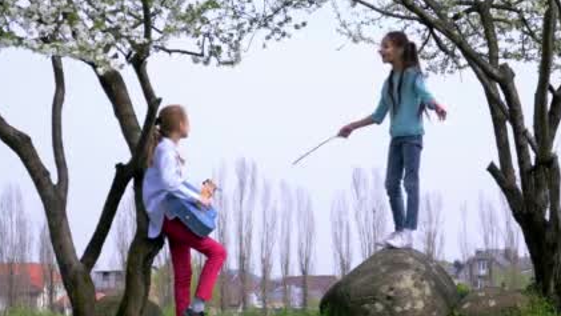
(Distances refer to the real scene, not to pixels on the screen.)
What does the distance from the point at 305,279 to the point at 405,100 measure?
21750mm

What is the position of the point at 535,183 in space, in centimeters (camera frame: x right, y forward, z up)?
(367, 1471, -37)

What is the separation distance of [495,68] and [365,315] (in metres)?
4.41

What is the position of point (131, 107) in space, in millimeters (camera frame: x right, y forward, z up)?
(-2033, 14141, 692)

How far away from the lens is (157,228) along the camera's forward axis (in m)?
11.8

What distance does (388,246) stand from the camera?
13548 mm

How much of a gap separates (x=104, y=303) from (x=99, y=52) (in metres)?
7.09

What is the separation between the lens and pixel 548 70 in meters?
13.8

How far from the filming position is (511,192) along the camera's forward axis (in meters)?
14.8

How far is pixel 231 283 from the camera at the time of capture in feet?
112

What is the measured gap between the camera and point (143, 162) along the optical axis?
43.6 ft

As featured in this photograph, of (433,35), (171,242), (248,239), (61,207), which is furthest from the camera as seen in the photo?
(248,239)

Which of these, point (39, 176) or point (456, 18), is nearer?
point (39, 176)

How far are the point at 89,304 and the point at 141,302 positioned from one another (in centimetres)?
67

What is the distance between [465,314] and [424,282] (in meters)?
0.76

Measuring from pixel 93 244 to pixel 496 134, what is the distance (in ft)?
21.5

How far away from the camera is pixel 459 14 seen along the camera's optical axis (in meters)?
17.1

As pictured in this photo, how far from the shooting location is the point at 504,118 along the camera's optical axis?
53.5ft

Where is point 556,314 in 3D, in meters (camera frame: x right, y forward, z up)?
(3.61, 13.35, -2.04)

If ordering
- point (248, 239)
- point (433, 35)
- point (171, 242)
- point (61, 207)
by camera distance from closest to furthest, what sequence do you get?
point (171, 242) < point (61, 207) < point (433, 35) < point (248, 239)

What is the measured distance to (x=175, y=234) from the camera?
1162cm

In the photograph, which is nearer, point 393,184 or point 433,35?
point 393,184
